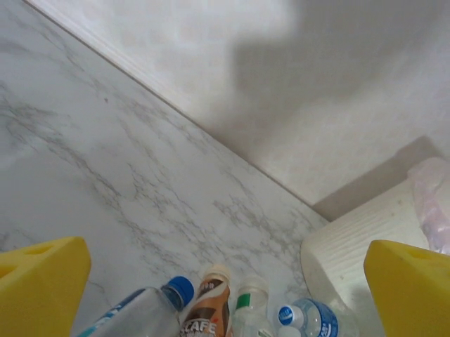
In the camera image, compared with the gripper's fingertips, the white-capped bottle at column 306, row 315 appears lower.
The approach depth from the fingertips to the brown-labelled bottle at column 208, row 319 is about 0.093 m.
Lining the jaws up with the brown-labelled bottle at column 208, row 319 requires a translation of 0.018 m left and 0.192 m down.
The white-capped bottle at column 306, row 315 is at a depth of 0.391 m.
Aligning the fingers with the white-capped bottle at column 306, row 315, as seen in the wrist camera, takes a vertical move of 0.305 m down.
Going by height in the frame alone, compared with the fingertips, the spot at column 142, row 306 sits lower.
